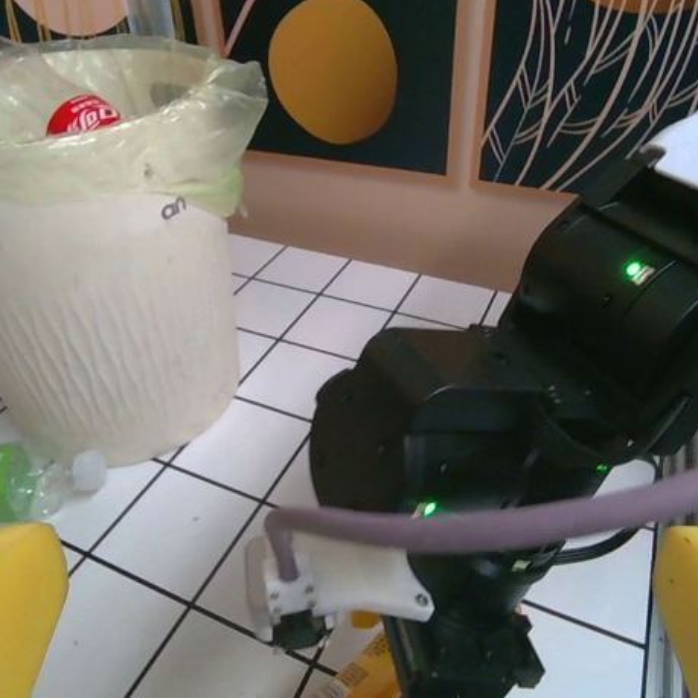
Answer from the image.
I need to move sideways to line up with the bin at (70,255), and the move is 0.188m to the left.
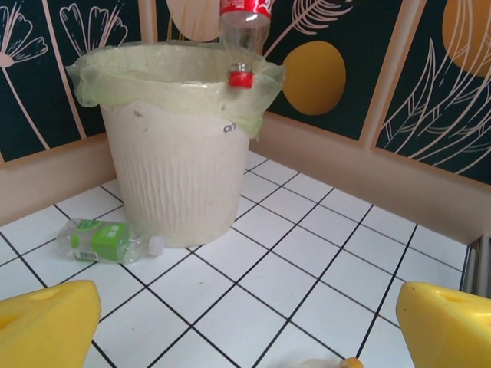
I need to move sideways to line up with the bin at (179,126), and the move is 0.088m to the left.
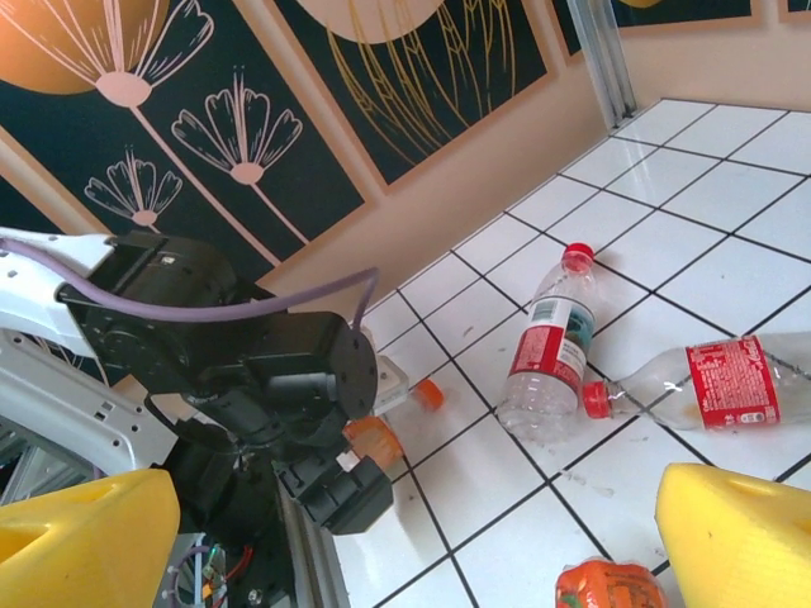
I need to move sideways to line up with the bottle at (536,408), and the move is 0.108m to the right.
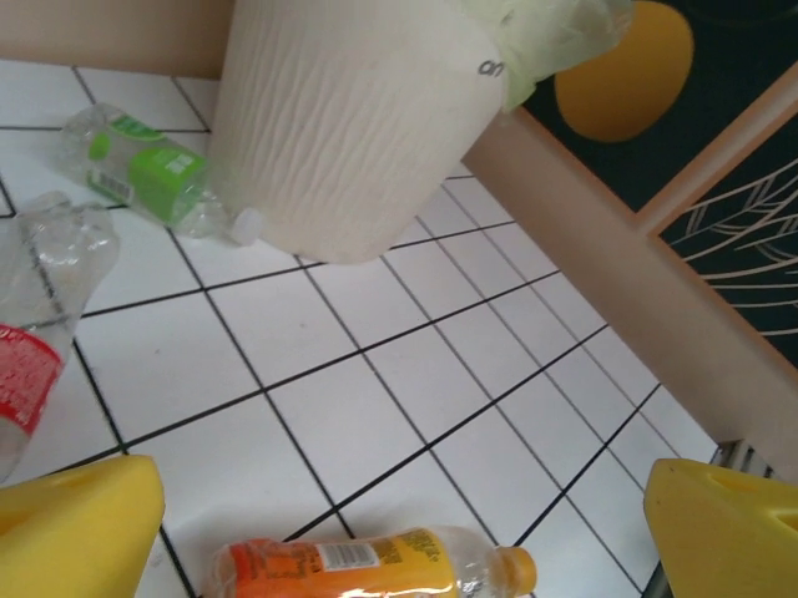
I need to move sideways to line up with the label at (31,366), and the move is 0.190m to the left.
